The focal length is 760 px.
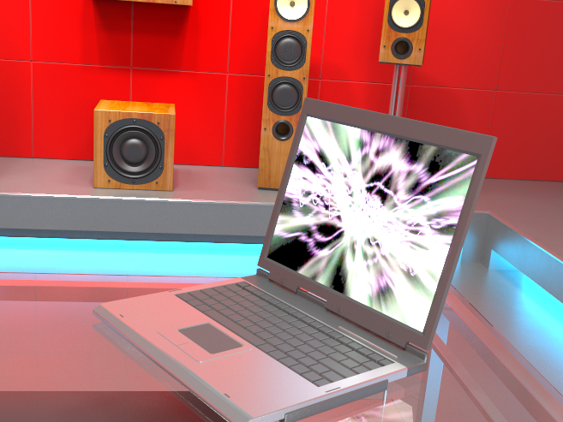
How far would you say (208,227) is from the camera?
3.42 meters

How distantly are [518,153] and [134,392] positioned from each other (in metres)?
3.92

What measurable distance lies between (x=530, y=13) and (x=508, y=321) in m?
2.00

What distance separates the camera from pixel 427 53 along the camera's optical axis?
13.6 feet

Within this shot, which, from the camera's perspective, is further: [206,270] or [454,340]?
[206,270]

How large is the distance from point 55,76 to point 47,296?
3.09m

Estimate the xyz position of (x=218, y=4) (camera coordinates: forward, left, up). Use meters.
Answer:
(3.94, 0.32, 1.06)

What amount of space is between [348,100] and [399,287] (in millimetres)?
3306

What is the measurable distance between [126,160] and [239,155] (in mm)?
840

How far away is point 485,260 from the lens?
360 centimetres

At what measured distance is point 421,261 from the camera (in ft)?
3.02

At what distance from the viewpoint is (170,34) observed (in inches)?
155

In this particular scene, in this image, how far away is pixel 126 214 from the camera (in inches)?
132

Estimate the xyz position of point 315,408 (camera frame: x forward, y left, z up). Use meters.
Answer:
(0.79, -0.04, -0.21)

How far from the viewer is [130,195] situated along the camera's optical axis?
3.40m

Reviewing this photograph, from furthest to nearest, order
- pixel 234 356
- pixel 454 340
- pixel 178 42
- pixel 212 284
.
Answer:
1. pixel 178 42
2. pixel 212 284
3. pixel 454 340
4. pixel 234 356

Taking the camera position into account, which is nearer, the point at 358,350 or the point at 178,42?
the point at 358,350

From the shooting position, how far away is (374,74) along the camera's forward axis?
415cm

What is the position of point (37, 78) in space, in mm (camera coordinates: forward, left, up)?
(3901, 1249, 678)

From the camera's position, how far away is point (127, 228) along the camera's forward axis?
337cm

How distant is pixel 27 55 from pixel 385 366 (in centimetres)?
345

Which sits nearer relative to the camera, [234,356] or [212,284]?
[234,356]

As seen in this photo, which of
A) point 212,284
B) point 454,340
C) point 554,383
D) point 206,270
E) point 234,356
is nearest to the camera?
point 234,356
